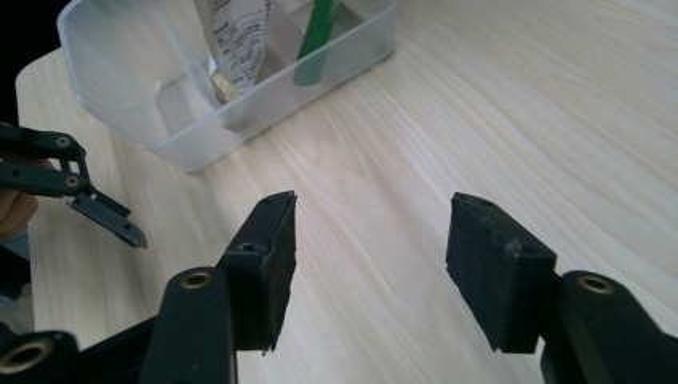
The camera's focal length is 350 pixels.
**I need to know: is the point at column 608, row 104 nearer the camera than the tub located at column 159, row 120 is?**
yes

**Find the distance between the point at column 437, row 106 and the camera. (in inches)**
approximately 10.6 in

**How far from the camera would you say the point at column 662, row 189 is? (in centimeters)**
approximately 20.7 cm

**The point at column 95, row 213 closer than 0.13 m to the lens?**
no

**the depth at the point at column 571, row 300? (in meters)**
approximately 0.063 m

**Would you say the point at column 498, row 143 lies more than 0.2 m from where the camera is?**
yes

